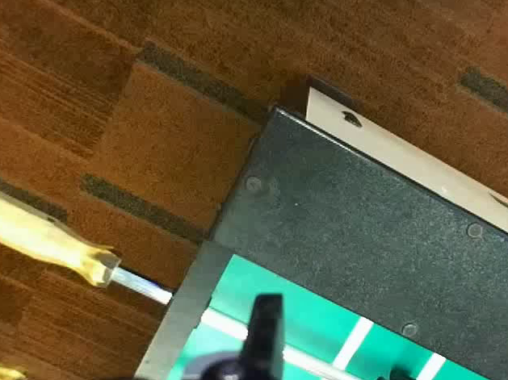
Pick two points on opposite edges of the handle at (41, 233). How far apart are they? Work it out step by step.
Physical size ≈ 3.6 cm
Endpoints: (31, 256), (50, 216)
Apparent size = √((50 - 31)² + (256 - 216)²) = 44 px
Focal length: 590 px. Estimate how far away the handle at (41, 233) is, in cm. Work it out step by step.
Depth = focal length × physical size / apparent size = 590 × 3.6 / 44 = 48.3 cm
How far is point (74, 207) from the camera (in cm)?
138.8
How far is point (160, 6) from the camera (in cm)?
124.4
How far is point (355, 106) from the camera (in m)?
1.33
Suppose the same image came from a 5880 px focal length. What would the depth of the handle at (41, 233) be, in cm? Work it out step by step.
Depth = focal length × physical size / apparent size = 5880 × 3.6 / 44 = 481.1 cm
